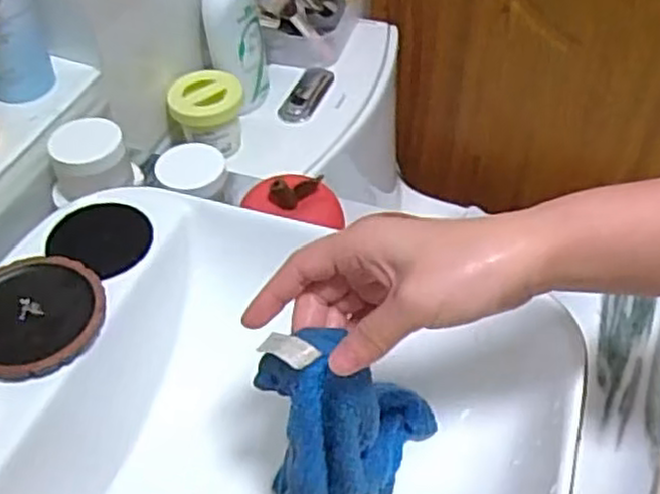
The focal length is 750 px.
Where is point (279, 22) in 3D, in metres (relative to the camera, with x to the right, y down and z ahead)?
(-0.064, -0.282, 0.945)

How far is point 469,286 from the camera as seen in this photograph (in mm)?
325

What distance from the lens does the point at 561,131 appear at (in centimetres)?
121.2

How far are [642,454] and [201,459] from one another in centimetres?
29.9

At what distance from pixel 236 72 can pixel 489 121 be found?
526 mm

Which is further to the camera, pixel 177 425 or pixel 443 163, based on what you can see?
pixel 443 163

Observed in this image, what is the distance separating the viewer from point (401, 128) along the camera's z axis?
1289 mm

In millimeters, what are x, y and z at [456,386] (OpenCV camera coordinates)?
(86, 95, 507)

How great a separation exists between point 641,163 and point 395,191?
40.6 cm

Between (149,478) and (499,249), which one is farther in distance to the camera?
(149,478)

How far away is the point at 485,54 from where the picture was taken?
116.4cm

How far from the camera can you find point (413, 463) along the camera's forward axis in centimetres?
50.1

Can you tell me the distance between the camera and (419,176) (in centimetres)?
133.7

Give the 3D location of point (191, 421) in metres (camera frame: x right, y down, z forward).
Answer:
(-0.099, 0.125, 0.535)

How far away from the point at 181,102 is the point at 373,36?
346 millimetres

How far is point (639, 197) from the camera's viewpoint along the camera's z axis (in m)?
0.326

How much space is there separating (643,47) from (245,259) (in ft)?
2.587

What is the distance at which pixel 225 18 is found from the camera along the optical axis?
83.0 centimetres

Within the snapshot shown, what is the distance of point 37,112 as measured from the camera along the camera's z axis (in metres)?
0.670

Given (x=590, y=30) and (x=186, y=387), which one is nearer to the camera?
(x=186, y=387)

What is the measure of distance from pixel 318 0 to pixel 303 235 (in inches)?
21.85

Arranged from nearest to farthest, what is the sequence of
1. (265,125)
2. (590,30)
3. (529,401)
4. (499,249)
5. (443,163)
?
(499,249)
(529,401)
(265,125)
(590,30)
(443,163)

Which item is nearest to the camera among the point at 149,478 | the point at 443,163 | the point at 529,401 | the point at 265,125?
the point at 529,401
